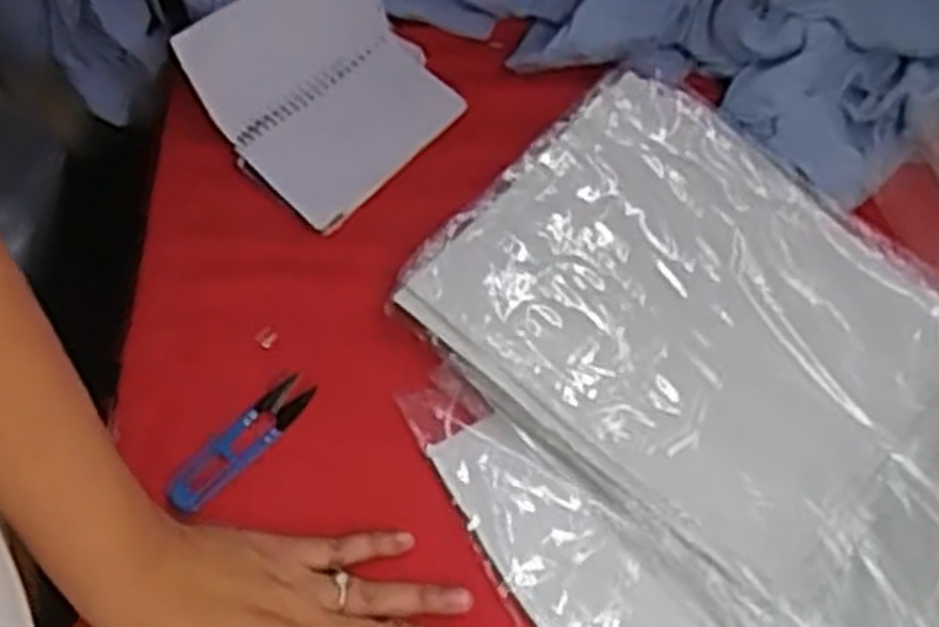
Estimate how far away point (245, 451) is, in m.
0.62
